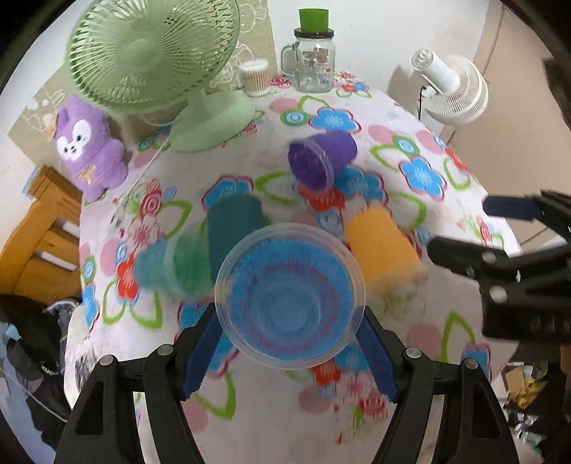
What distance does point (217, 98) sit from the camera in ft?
1.133

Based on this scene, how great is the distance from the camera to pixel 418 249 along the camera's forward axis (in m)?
0.238

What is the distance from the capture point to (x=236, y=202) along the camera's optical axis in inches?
8.71

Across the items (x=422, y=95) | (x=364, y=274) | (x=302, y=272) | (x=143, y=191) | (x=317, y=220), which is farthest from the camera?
(x=422, y=95)

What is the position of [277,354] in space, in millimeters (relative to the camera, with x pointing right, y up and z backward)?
(-5, -57, -110)

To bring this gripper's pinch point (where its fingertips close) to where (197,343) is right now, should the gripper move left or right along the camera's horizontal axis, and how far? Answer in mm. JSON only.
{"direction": "left", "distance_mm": 37}

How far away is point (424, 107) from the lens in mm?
505

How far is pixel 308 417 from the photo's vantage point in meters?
0.185

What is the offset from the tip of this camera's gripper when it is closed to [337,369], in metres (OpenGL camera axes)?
(0.053, -0.092, -0.072)

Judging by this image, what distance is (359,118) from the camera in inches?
12.78

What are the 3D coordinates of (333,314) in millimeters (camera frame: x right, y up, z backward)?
(25, -37, -116)

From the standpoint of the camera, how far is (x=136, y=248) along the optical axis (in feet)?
0.893

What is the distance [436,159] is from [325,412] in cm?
40.4

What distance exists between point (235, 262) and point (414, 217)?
242 mm

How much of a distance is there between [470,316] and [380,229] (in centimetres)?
18.3

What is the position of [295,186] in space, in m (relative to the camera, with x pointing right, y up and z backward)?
(0.010, 0.083, -0.281)

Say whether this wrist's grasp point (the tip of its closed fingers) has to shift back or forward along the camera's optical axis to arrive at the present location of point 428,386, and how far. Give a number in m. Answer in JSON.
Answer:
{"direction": "back", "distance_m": 0.078}

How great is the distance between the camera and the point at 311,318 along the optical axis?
123mm

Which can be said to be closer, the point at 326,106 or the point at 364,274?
the point at 364,274

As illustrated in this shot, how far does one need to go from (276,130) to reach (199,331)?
0.333 metres

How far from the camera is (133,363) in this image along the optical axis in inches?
2.62

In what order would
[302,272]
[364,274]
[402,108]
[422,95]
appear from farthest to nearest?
1. [422,95]
2. [402,108]
3. [364,274]
4. [302,272]

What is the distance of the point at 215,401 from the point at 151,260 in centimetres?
17.3

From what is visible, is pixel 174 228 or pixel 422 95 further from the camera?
pixel 422 95

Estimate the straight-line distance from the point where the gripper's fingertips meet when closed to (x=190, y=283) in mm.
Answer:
119

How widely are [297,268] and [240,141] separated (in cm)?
28.2

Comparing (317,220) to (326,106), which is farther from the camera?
(326,106)
